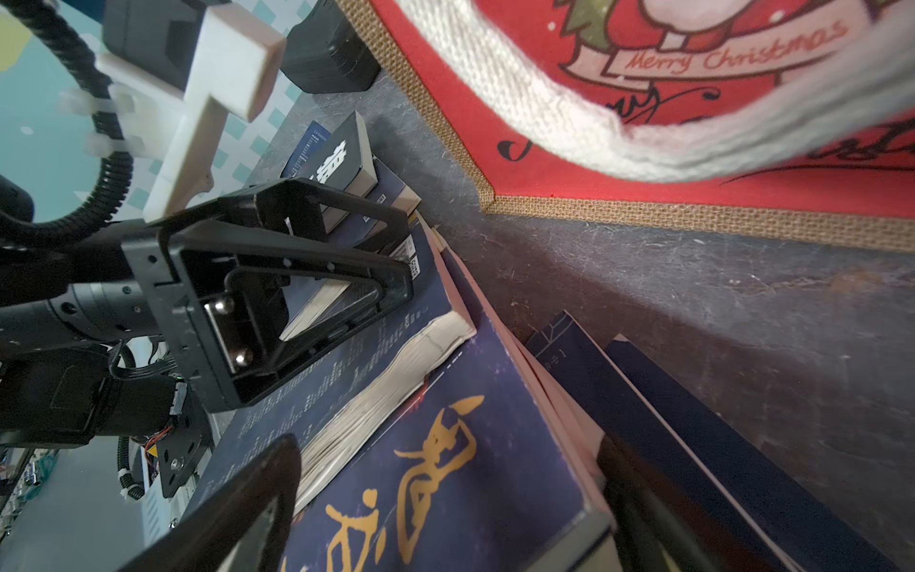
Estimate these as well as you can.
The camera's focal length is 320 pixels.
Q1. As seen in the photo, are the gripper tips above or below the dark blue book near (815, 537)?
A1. The gripper tips appear above the dark blue book near (815, 537) in the photo.

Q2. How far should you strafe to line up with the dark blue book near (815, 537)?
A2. Close to 0.122 metres right.

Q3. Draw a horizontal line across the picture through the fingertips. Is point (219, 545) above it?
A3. No.

